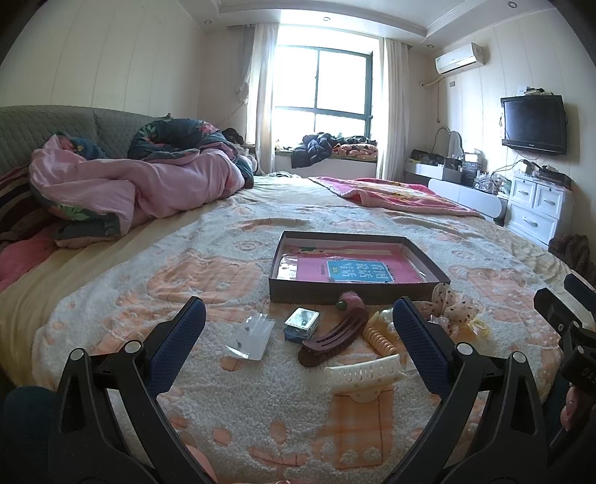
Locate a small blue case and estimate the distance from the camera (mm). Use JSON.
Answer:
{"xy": [302, 322], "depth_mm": 252}

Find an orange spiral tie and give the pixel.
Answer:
(380, 339)

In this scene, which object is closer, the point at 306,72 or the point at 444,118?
the point at 444,118

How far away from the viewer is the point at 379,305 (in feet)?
1.08

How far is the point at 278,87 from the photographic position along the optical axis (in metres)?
2.91

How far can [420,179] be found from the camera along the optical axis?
2.57 metres

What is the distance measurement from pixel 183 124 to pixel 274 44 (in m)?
2.14

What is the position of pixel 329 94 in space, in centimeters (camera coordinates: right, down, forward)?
(50.3, -225.4, 309.7)

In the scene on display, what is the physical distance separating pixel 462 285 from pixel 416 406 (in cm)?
31.3

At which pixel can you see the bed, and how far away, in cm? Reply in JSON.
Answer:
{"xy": [186, 272], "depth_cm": 39.7}

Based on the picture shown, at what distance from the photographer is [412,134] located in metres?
2.73

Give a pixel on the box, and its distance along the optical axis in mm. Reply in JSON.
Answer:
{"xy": [354, 266], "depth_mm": 443}

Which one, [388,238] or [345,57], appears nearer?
[388,238]

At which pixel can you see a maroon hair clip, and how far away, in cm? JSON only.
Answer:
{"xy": [333, 335], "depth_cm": 25.6}

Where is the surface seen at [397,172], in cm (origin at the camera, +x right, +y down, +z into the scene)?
(138.1, -88.7, 286.4)

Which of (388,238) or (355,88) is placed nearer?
(388,238)

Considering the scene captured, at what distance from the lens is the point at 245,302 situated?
0.33 meters

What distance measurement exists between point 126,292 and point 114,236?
13.45 inches

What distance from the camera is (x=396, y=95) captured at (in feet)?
8.03

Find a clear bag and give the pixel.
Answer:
(250,335)

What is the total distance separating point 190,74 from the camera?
2.11 metres

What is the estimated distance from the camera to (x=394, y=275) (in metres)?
0.41

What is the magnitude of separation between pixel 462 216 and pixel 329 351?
1102 millimetres
